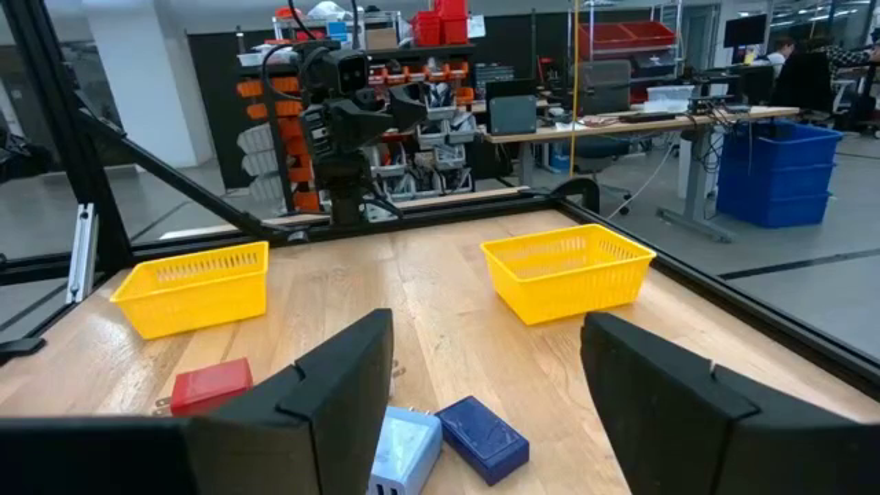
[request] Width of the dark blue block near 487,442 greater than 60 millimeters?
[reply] No
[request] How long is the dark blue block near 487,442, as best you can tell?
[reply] 5.8 centimeters
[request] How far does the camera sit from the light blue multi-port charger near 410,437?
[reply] 28.0 centimeters
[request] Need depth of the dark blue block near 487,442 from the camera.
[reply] 28.4 centimeters
